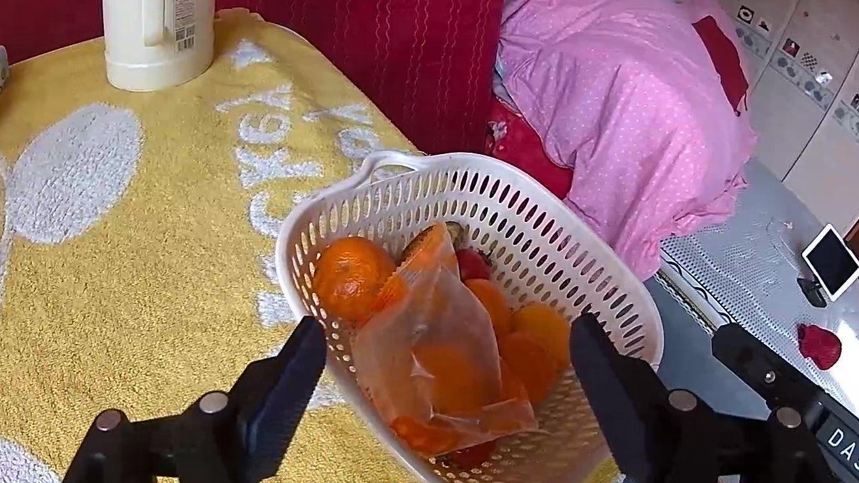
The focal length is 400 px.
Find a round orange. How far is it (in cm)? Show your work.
Position in the image: (352, 271)
Opposite edges: (330, 313), (369, 241)
Size in the image = √((369 − 330)² + (313 − 241)²) = 82 px
Physical size ≈ 3.8 cm
Distance = focal length × physical size / size in the image = 400 × 3.8 / 82 = 18.5 cm
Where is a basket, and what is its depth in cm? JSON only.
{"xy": [547, 258], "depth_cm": 24.0}
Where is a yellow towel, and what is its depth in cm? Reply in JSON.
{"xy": [119, 220], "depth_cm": 19.5}
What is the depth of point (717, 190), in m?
1.009
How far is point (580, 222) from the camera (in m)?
0.225
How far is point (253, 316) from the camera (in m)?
0.193
